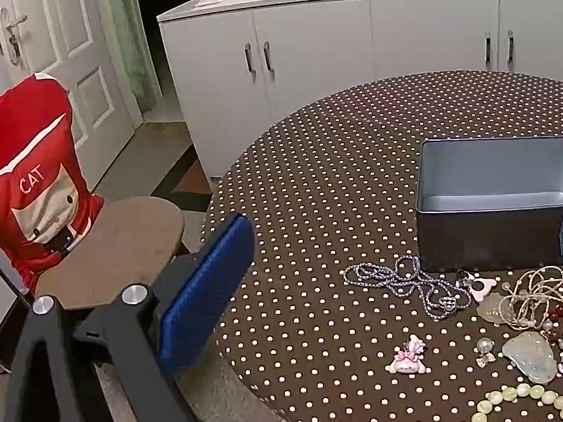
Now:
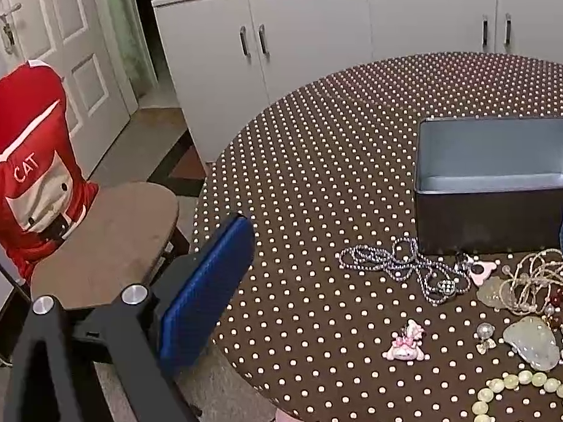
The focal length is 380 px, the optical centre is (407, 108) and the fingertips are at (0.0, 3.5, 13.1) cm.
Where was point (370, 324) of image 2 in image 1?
[373, 338]
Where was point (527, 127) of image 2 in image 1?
[527, 147]
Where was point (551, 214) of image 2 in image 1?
[550, 230]
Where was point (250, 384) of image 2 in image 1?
[255, 395]
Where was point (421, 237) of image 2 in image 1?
[423, 255]
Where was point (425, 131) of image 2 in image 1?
[427, 151]
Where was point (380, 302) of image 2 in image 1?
[384, 317]
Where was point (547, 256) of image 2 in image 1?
[546, 273]
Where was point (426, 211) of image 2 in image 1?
[428, 230]
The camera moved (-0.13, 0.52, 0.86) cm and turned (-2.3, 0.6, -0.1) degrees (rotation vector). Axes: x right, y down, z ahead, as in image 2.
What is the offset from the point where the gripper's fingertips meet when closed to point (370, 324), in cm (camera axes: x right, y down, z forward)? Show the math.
In image 1: (373, 338)
Lens distortion: too large to triangulate
Depth ~ 22.2 cm
Right of the camera ~ -2.5 cm
Down from the camera ~ 14.4 cm
From the fingertips = (right, down, depth) - fingertips = (-2.5, 14.4, 22.2) - (0.0, 3.5, 13.1) = (-2.5, 10.9, 9.1) cm
Between the fingers? no
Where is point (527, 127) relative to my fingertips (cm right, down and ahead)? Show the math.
In image 1: (527, 147)
Lens distortion: small
Without the rotation = (527, 147) rotated by (2.3, -0.6, 0.1) degrees = (522, 132)
Shift in x = 522 - 527 = -5 px, too small to triangulate
Depth ~ 31.7 cm
Right of the camera ~ 10.3 cm
Down from the camera ~ 1.7 cm
From the fingertips = (right, down, depth) - fingertips = (10.3, 1.7, 31.7) - (0.0, 3.5, 13.1) = (10.3, -1.8, 18.6) cm
Between the fingers? no
